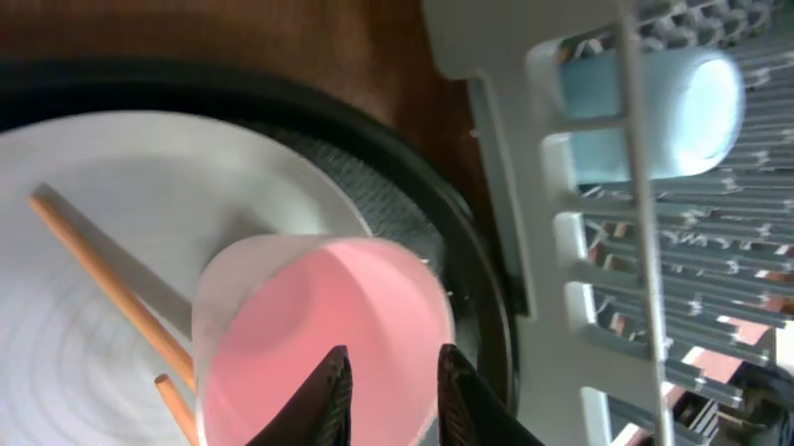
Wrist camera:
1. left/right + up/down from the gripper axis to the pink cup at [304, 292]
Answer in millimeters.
In the tool frame, pointing the fingers straight at the pink cup at [304, 292] calls for a shift of 40 millimeters to the left and 32 millimeters down.
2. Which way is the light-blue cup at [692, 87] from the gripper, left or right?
Looks like right.
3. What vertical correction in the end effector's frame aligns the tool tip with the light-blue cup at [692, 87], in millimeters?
For the arm to point straight at the light-blue cup at [692, 87], its up/down shift in the tool frame is 49 millimeters up.
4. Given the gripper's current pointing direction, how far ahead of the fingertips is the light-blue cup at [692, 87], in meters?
Approximately 0.111 meters.
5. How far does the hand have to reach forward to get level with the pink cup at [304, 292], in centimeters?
Close to 7.3 centimeters.
